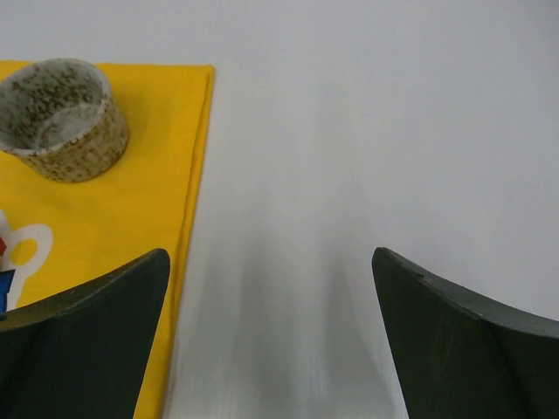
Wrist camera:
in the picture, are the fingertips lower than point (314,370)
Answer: No.
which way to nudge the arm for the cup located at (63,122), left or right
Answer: Left.
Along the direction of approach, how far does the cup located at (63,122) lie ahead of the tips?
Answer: ~11.5 centimetres.
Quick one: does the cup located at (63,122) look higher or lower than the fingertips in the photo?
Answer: Higher.
